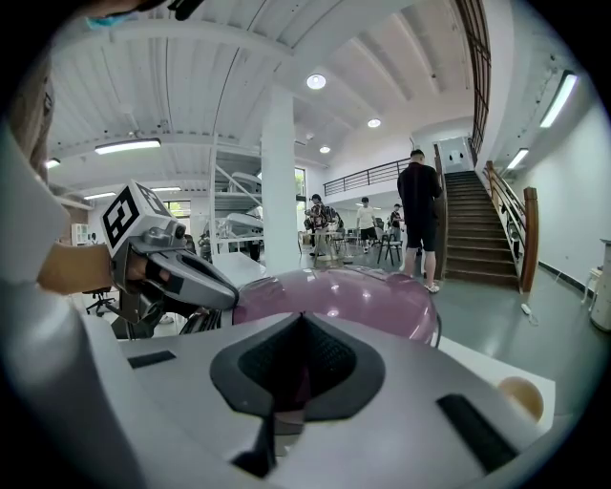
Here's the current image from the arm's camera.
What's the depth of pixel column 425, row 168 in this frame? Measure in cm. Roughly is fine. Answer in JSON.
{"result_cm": 123}
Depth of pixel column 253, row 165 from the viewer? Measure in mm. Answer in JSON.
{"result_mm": 1531}
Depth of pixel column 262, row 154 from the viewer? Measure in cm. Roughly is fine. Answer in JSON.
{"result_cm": 127}
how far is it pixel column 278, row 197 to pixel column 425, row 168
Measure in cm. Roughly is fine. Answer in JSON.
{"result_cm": 163}
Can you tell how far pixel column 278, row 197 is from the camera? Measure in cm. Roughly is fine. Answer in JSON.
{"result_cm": 122}
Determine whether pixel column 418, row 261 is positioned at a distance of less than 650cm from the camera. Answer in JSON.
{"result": true}
